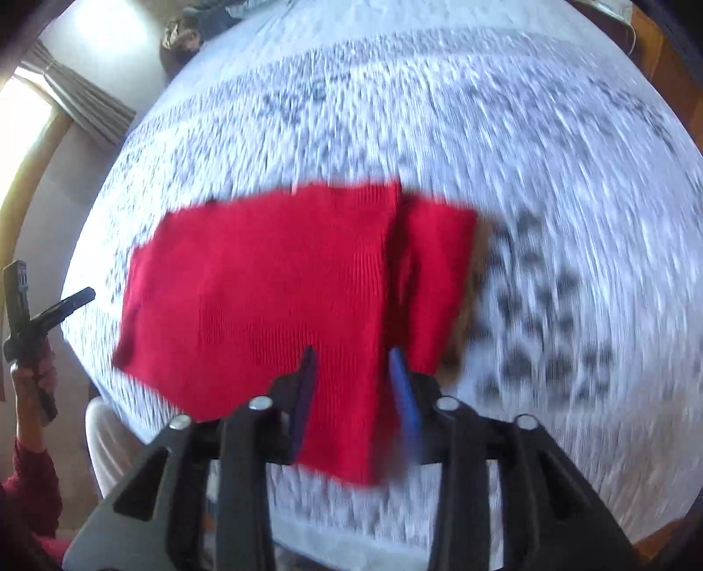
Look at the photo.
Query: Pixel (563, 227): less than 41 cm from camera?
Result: yes
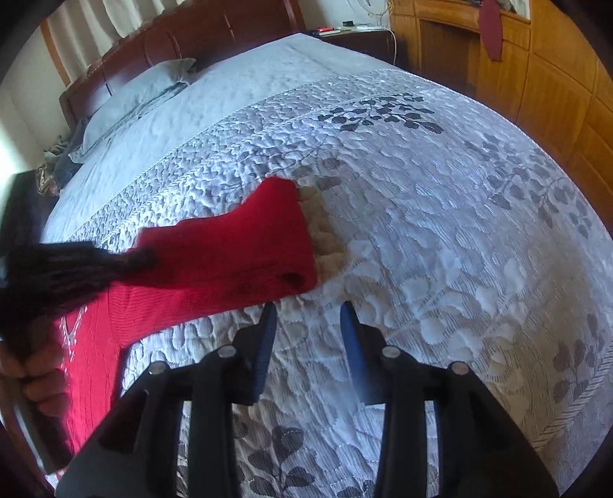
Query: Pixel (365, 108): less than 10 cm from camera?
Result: no
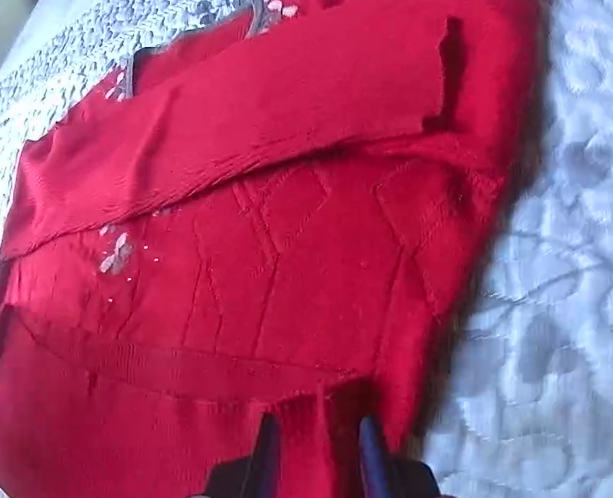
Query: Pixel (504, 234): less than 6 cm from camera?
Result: no
